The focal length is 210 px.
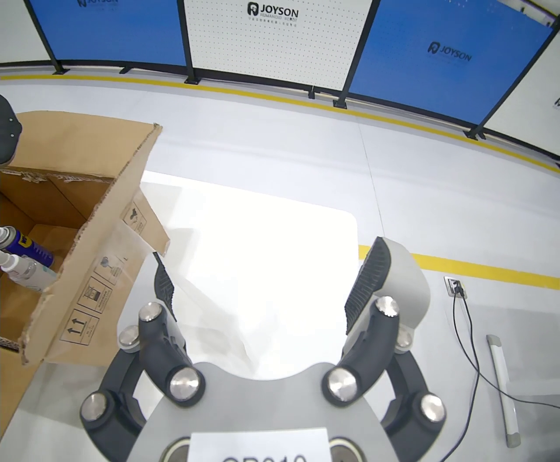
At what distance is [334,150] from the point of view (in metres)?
1.629

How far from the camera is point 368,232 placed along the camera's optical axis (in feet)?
4.033

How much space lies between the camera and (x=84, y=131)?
1.053ft

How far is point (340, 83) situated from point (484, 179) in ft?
5.073

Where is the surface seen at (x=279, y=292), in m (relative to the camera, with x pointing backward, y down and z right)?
(-0.396, 0.114, 0.010)

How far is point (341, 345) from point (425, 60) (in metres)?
2.481

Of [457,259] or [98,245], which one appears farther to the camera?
[457,259]

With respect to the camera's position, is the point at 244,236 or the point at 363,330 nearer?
the point at 363,330

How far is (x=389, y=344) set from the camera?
64mm

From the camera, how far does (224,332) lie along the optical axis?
1.158ft

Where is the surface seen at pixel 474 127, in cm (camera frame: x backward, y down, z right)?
(-207.6, -111.6, 213.7)

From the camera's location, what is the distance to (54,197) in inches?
13.54

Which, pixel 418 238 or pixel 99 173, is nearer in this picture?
pixel 99 173

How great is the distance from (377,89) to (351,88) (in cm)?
25.7

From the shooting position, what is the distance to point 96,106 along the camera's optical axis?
1.653 metres

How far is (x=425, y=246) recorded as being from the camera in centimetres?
122.9

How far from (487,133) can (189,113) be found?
306.4cm

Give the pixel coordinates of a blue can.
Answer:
(24,248)
